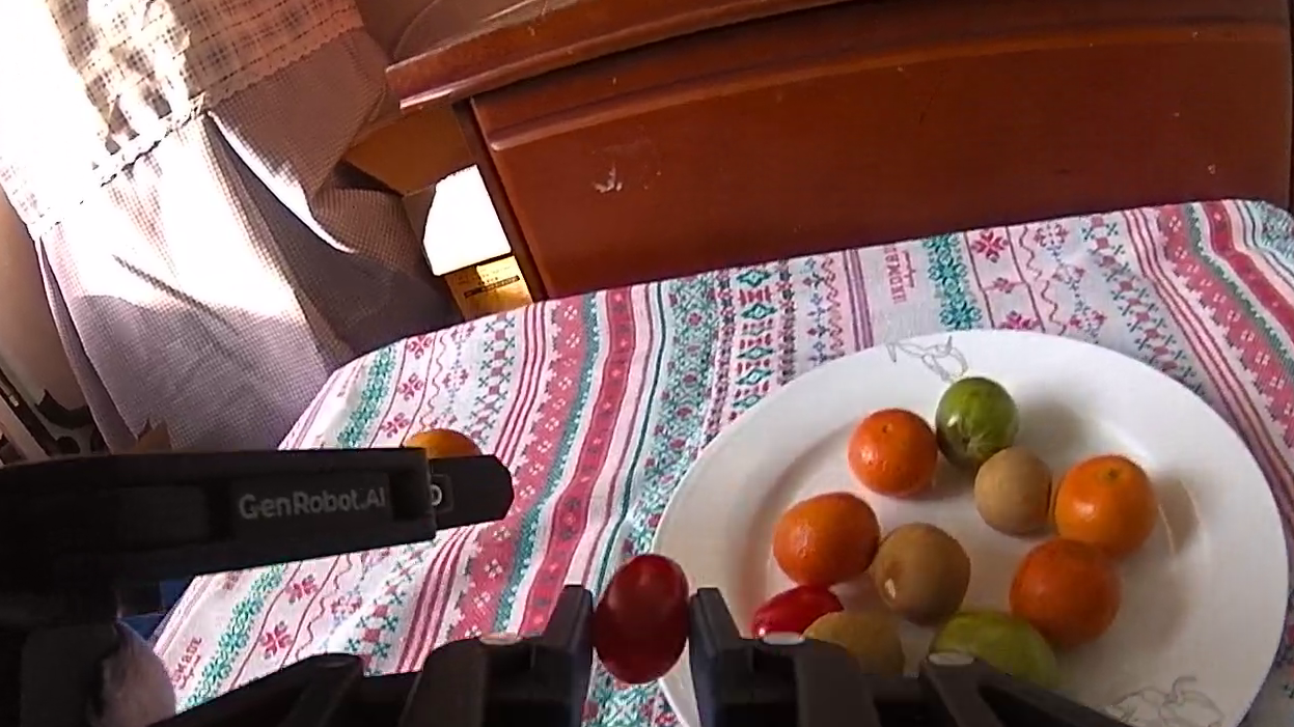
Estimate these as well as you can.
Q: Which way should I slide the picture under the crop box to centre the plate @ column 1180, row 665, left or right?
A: left
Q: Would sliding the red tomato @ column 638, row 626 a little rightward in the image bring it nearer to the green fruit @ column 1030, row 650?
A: yes
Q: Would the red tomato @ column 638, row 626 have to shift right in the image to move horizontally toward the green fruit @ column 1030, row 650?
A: yes
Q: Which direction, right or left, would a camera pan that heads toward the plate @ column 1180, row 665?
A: right
